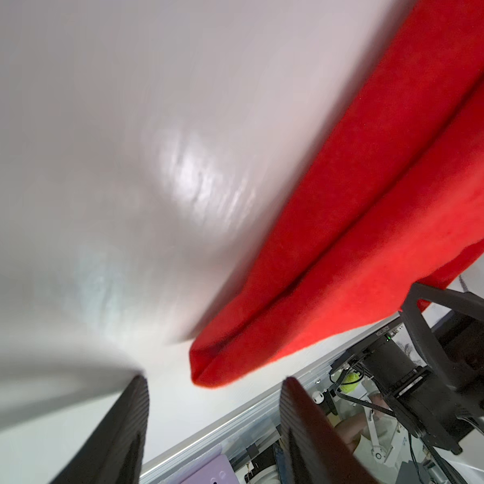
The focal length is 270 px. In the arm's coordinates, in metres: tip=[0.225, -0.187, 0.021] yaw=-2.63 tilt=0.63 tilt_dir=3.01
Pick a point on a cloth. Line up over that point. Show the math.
Cloth: at (457, 145)
Where the gripper would land: (180, 344)
Offset right in the picture: about 0.059 m
Offset up in the picture: about 0.075 m
Picture right, in the arm's axes = (cos(yaw), sin(yaw)) = (cos(-2.63), sin(-2.63)) = (-0.872, -0.490)
Picture up, in the arm's axes = (-sin(yaw), cos(yaw)) = (0.490, -0.872)
Move = offset right * picture right + offset up * picture up = 0.059 * (-0.872, -0.490) + 0.075 * (0.490, -0.872) = (-0.015, -0.094) m
Goal = tip + move = (0.225, -0.187) + (-0.015, -0.094) = (0.210, -0.281) m
Distance to move = sqrt((-0.015)^2 + (-0.094)^2) = 0.095 m
Already lined up (within 0.02 m)? 0.095 >= 0.02, so no
